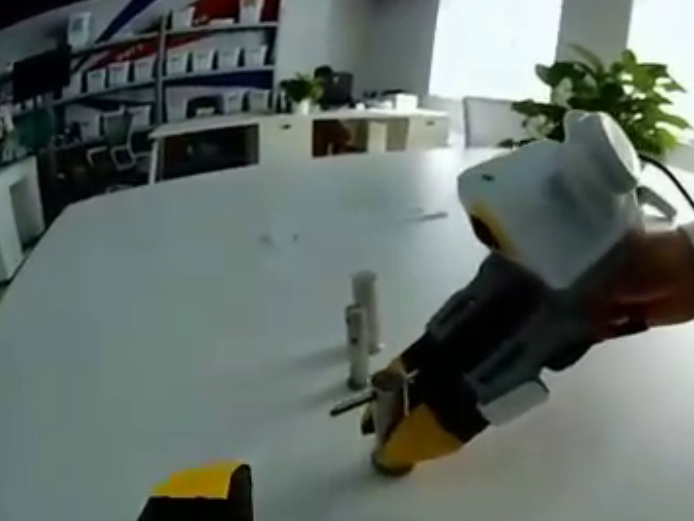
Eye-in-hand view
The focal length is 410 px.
the depth at the surface at 500,463? Report lengths in centimeters. Answer in JSON.
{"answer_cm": 21.4}
distance from camera to the surface at 591,258? Report lengths in centimeters. Answer in JSON.
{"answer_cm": 15.0}
How far off is the surface at 361,237 from whoever took this picture? Report lengths in centimeters. Answer in JSON.
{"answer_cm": 56.9}
From where the camera stands, is the surface at 519,77 or the surface at 490,188 closer? Answer in JSON.
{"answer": "surface at 490,188"}
Estimate the camera's range to the surface at 431,20. Report lengths in centimeters. Answer in JSON.
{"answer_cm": 399.0}
How much distance separates the camera from the surface at 500,379? Report lengths in centimeters. Answer in JSON.
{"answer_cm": 17.7}
how far is it the surface at 490,188 to the surface at 431,20
Report lengths in centimeters. Answer in JSON.
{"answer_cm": 470.1}
